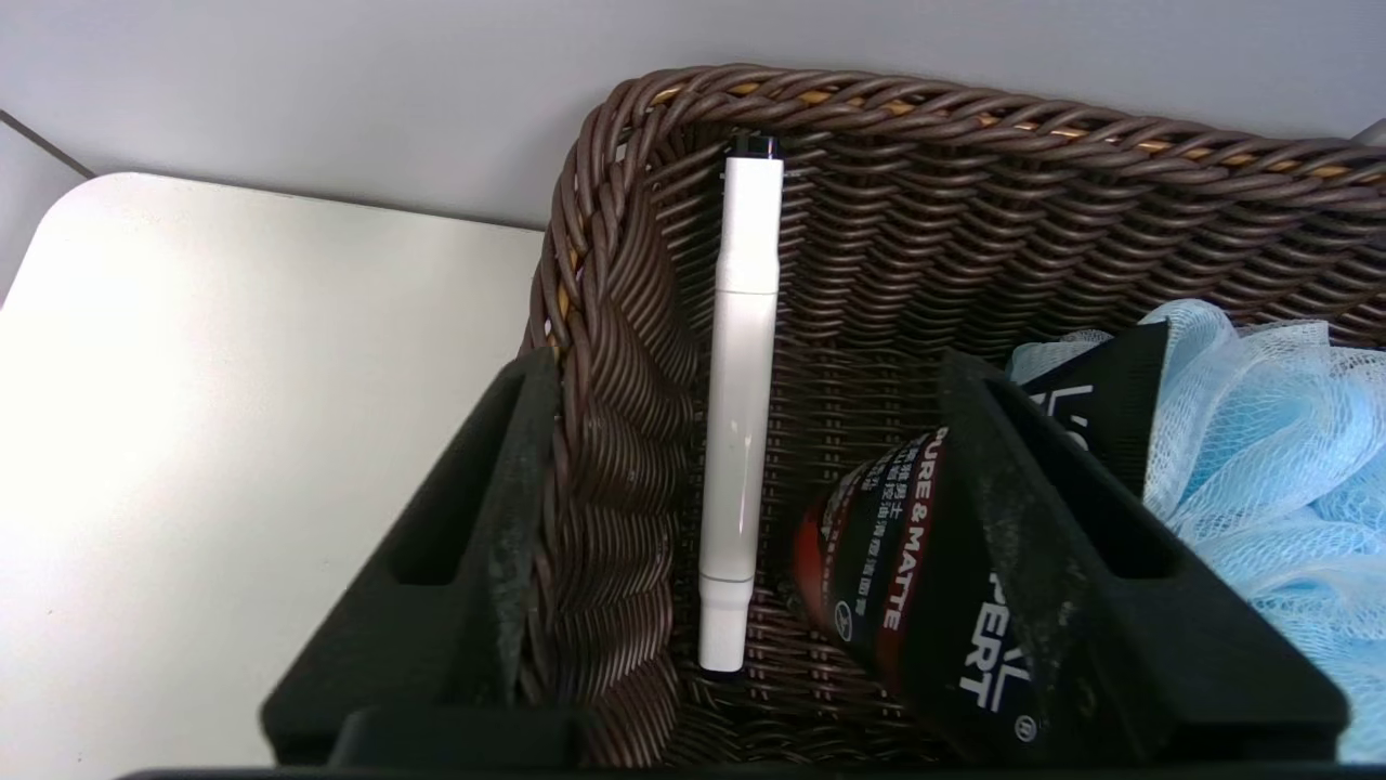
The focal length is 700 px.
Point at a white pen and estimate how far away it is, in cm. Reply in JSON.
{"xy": [739, 412], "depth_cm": 17.4}
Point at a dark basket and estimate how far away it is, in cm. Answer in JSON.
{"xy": [867, 120], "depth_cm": 16.2}
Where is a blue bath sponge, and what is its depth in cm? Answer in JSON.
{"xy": [1268, 433], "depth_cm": 13.0}
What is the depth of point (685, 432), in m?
0.24
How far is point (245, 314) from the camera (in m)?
0.26
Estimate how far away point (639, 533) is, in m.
0.19
